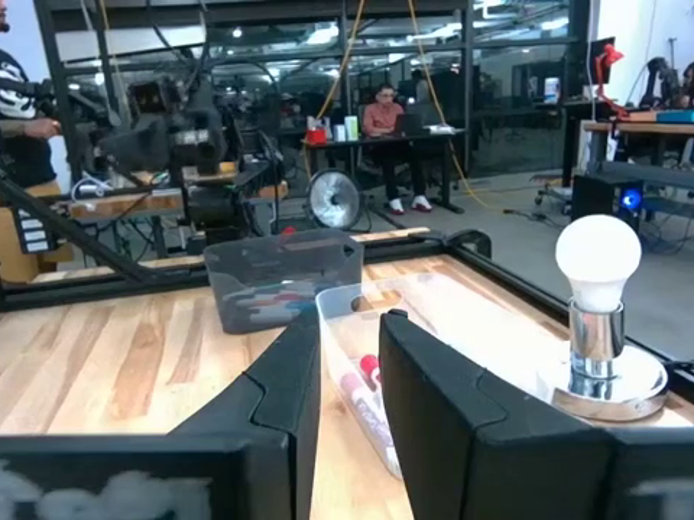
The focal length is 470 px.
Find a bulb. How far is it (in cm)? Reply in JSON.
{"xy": [599, 252], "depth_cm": 35.5}
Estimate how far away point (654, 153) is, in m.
3.08
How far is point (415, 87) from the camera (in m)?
4.05
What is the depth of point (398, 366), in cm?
8.9
